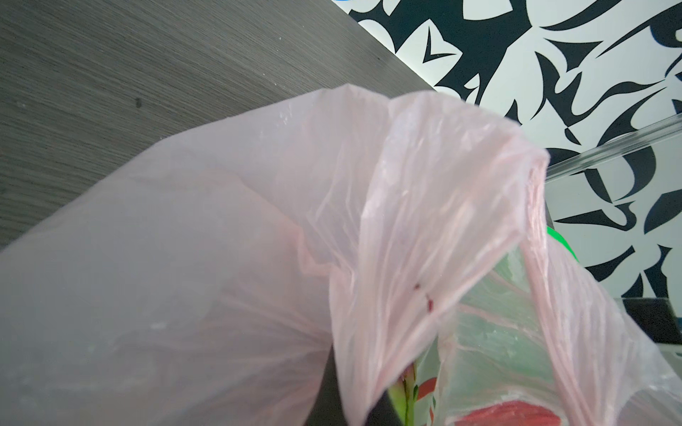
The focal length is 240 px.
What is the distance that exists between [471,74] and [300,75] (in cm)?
42.6

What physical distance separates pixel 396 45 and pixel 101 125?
0.495 m

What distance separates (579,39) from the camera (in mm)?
469

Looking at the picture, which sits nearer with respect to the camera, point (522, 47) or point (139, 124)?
point (139, 124)

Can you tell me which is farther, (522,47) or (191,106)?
(522,47)

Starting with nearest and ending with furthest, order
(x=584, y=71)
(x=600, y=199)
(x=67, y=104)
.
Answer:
(x=67, y=104) → (x=584, y=71) → (x=600, y=199)

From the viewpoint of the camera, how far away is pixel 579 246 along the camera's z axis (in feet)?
2.261

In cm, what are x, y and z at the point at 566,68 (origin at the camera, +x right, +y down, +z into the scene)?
(46.8, -27.5, 51.6)

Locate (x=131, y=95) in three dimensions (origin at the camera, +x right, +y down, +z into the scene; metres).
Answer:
(-0.176, -0.081, 0.191)

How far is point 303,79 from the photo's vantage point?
308 mm

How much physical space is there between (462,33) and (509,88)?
0.189m

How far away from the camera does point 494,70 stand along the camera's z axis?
20.84 inches

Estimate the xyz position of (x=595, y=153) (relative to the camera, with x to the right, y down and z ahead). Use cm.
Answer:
(72.0, -13.8, 69.8)

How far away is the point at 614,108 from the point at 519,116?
217 millimetres

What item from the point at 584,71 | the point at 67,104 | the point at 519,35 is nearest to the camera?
the point at 67,104

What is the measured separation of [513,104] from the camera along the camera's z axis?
0.597 meters

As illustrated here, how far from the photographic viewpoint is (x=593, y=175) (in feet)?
2.316

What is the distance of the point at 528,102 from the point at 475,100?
12.9 centimetres

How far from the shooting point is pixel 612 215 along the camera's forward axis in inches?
25.53

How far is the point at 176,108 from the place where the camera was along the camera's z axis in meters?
0.207

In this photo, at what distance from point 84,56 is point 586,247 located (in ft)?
3.366

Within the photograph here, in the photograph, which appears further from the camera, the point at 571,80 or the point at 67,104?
the point at 571,80

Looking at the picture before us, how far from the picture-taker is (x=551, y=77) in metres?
0.536
